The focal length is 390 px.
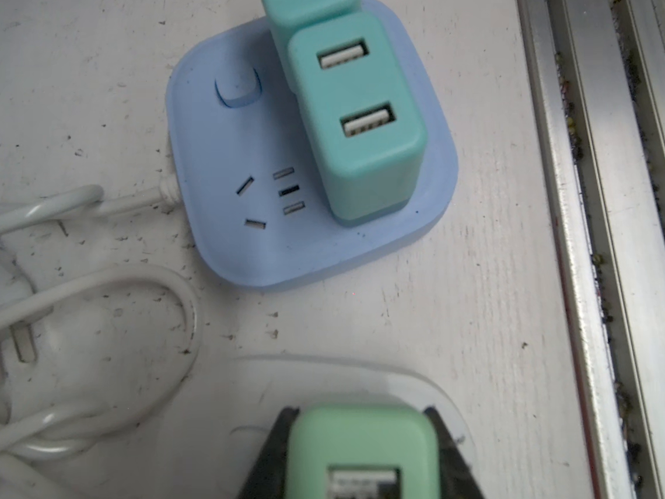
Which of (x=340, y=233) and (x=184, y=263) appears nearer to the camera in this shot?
(x=340, y=233)

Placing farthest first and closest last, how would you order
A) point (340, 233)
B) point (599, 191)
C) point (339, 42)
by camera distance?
1. point (599, 191)
2. point (340, 233)
3. point (339, 42)

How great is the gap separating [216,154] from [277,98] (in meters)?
0.03

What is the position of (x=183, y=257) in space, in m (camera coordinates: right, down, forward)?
(-0.061, 0.002, 0.169)

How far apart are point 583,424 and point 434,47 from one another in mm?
156

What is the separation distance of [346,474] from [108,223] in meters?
0.15

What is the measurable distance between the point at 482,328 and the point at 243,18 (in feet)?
0.56

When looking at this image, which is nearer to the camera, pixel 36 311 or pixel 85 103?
pixel 36 311

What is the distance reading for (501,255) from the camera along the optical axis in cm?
15.6

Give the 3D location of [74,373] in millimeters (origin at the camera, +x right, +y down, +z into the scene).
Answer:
(-99, 44, 167)

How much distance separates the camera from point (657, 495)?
139mm

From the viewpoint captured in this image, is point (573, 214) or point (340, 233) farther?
point (573, 214)

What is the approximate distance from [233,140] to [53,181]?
96 mm

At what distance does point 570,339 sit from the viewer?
14.9 centimetres

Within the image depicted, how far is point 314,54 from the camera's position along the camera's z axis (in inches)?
3.68

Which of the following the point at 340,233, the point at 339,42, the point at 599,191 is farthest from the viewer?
the point at 599,191

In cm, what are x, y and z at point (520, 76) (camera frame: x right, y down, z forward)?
(8.6, -7.4, 16.7)

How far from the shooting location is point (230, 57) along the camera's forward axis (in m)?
0.15

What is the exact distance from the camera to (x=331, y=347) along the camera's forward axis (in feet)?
0.52

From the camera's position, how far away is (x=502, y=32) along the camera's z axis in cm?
17.1

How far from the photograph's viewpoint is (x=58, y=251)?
176 mm

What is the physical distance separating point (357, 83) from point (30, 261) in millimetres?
163

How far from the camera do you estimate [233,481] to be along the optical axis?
14.2 cm
